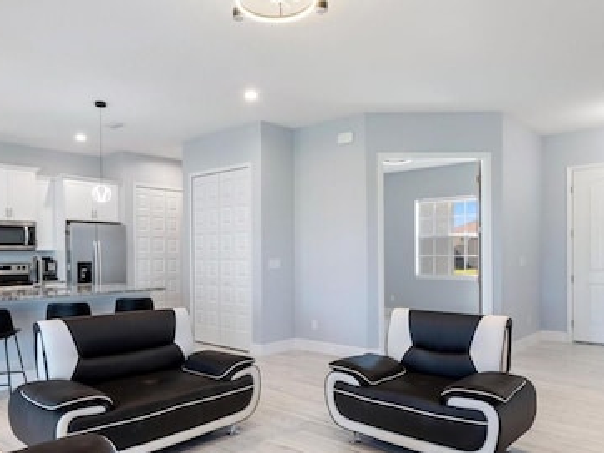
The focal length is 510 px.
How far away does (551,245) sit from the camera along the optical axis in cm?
727

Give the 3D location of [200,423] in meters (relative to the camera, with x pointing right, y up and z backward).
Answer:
(-0.66, -1.28, -3.14)

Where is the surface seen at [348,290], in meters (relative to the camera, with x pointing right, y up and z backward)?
(0.54, -0.78, -6.01)

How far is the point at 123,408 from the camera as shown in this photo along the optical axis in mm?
2769

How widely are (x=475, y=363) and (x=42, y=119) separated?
17.6 feet

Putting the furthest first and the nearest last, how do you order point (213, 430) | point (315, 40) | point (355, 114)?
point (355, 114) → point (315, 40) → point (213, 430)

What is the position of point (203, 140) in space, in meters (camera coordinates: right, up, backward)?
(-1.37, 1.15, -6.98)

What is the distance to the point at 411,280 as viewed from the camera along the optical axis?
9.56m

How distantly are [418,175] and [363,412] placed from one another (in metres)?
6.91

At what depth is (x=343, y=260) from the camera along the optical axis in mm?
6102

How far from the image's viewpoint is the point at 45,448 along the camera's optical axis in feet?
6.14

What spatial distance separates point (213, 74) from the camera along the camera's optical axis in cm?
459

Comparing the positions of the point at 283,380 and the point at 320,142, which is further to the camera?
the point at 320,142

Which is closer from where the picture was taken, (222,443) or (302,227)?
(222,443)

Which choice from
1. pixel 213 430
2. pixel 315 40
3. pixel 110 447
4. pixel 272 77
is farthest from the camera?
pixel 272 77

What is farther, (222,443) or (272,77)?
(272,77)

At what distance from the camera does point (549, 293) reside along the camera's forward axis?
7.23 m

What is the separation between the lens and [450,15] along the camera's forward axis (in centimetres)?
361

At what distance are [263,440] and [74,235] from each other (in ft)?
16.4

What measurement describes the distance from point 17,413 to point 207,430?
115 centimetres

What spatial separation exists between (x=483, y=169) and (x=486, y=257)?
103 centimetres

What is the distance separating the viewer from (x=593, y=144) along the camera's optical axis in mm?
7031

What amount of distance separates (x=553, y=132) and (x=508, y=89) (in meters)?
2.38
